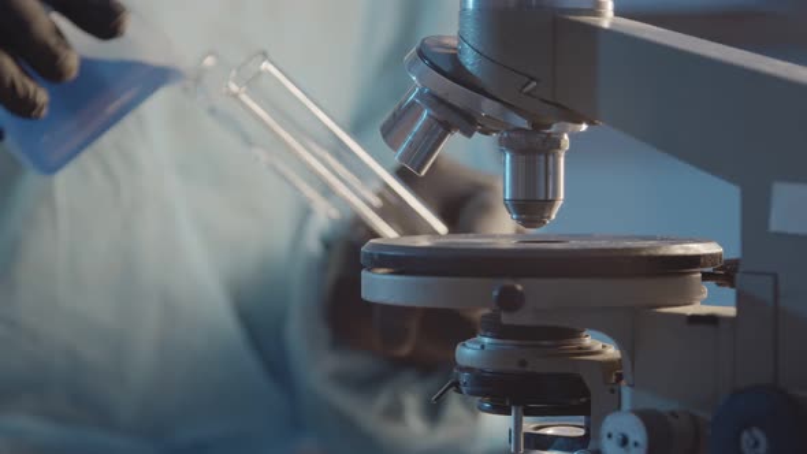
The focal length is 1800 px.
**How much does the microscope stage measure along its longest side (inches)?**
About 5.7 in.

